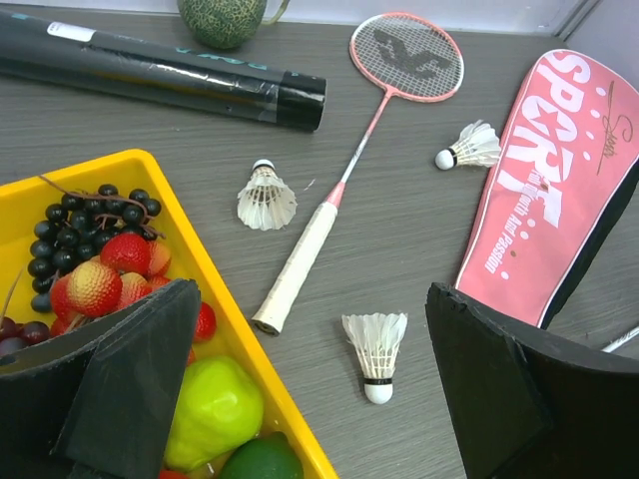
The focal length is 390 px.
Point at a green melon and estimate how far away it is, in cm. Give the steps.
Location: (223, 24)
Opposite edges: (186, 24), (260, 24)
Apparent size = 260 - 186 = 74 px
Actual size: about 9.7 cm
Depth = focal length * actual size / apparent size = 390 * 9.7 / 74 = 51.1 cm
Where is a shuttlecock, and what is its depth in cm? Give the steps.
Location: (375, 334)
Opposite edges: (374, 313), (374, 402)
Apparent size = 402 - 313 = 89 px
Actual size: about 8.1 cm
Depth = focal length * actual size / apparent size = 390 * 8.1 / 89 = 35.5 cm
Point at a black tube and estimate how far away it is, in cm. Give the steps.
Location: (45, 50)
Opposite edges: (153, 100), (164, 46)
Apparent size = sqrt((164 - 153)^2 + (100 - 46)^2) = 55 px
Actual size: about 6.2 cm
Depth = focal length * actual size / apparent size = 390 * 6.2 / 55 = 44.0 cm
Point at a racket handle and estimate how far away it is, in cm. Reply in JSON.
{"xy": [272, 314], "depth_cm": 36.7}
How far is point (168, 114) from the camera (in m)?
0.486
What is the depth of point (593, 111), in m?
0.700
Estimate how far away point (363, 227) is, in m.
0.473
